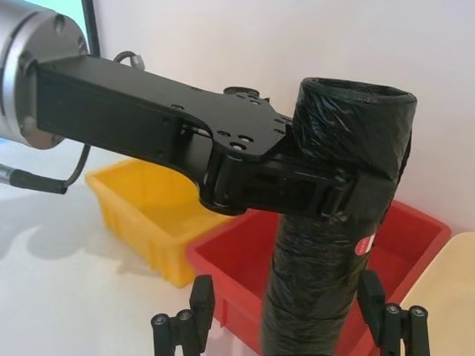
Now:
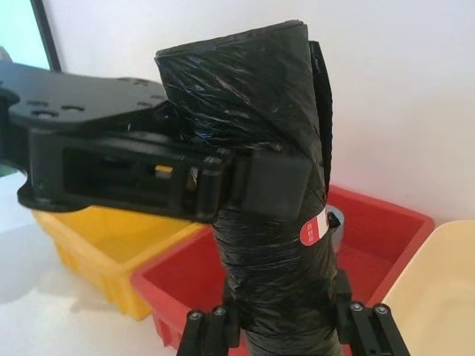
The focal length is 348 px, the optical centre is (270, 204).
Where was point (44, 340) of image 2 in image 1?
[95, 296]
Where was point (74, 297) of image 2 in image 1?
[119, 260]
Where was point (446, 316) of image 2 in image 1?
[451, 315]
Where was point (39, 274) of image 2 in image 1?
[84, 235]
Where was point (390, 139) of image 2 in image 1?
[421, 150]
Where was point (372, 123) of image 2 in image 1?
hidden
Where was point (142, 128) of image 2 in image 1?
[282, 153]
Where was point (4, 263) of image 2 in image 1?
[51, 221]
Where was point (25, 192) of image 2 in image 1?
[207, 198]
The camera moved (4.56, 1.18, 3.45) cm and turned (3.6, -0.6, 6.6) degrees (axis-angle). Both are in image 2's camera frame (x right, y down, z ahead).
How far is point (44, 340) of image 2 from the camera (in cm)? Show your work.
Match in image 1: (95, 296)
Lens distortion: small
Without the rotation = (95, 296) rotated by (-3.6, 0.6, -6.6) degrees = (109, 339)
Parallax in x = 109 - 44 = 65 px
Pixels from centre = 109 - 270 = -161 px
Depth = (focal length * move right - pixels from centre * move ahead) / parallax = (348 * 4.56 - (-161) * 3.45) / 65 = (1586.88 - (-555.45)) / 65 = 2142.33 / 65 = 33.0 cm
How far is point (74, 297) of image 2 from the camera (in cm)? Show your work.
Match in image 1: (119, 260)
Lens distortion: small
Without the rotation = (119, 260) rotated by (-3.6, 0.6, -6.6) degrees = (130, 299)
Parallax in x = 130 - 74 = 56 px
Pixels from centre = 130 - 270 = -140 px
Depth = (focal length * move right - pixels from centre * move ahead) / parallax = (348 * 4.56 - (-140) * 3.45) / 56 = (1586.88 - (-483)) / 56 = 2069.88 / 56 = 37.0 cm
